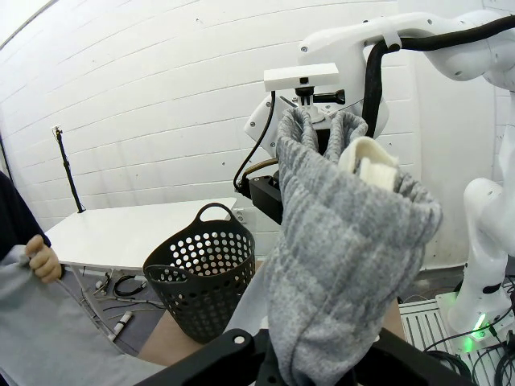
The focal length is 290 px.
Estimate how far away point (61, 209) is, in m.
2.25
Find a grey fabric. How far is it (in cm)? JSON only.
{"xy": [367, 251], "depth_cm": 6.7}
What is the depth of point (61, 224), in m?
1.44
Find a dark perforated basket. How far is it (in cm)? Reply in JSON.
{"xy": [208, 289], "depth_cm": 50.9}
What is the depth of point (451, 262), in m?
1.74
